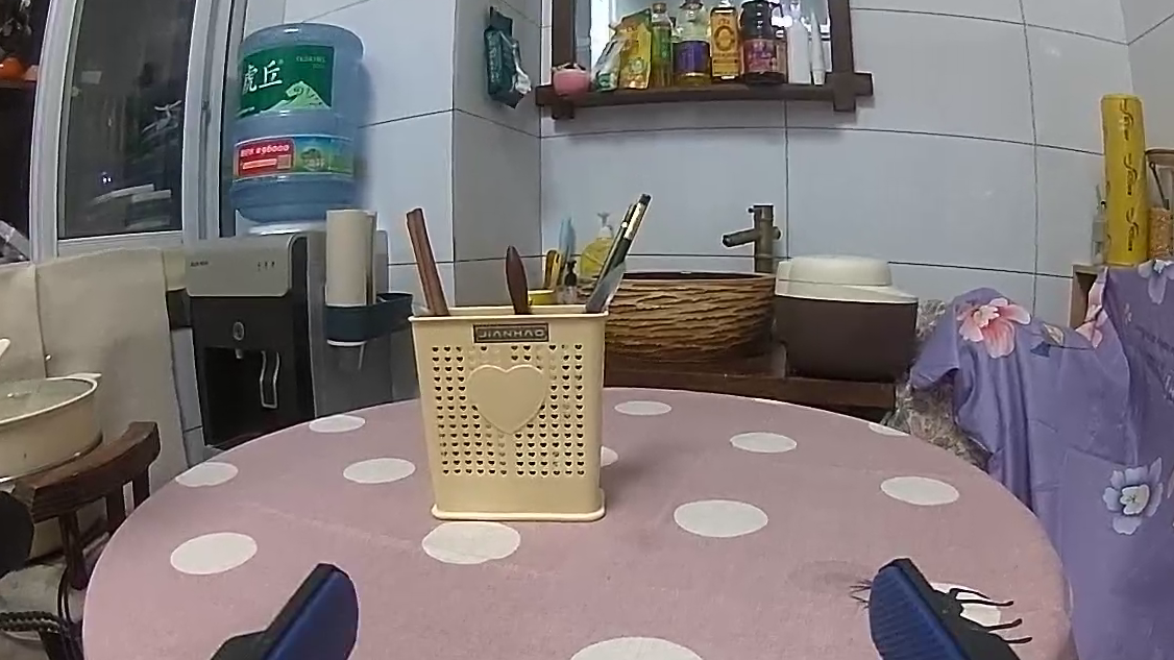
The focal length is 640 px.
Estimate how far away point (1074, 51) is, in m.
1.06
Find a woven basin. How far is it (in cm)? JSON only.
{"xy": [665, 316], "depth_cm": 105.9}
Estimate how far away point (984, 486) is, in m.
0.51
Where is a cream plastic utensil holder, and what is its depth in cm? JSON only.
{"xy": [509, 386], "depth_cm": 45.1}
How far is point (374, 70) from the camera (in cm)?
115.7
